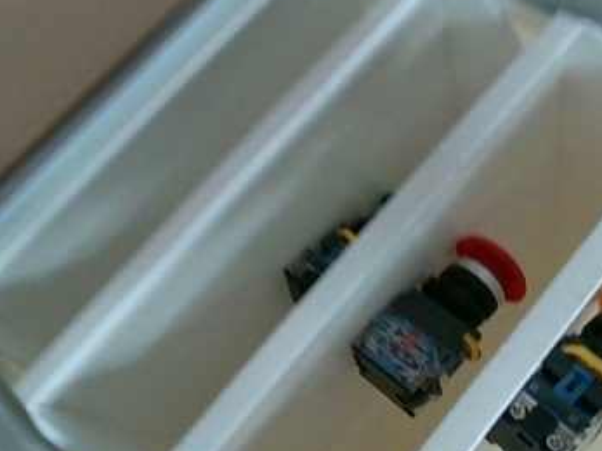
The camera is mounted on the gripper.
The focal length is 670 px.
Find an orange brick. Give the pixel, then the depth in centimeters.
This photo doesn't show any orange brick.
At which pixel can you see a button, and how far away, in centimeters?
column 592, row 372, 23.4 centimeters
Quick sanity check: the spot at column 151, row 99 more than 70 centimeters out from the camera?
no
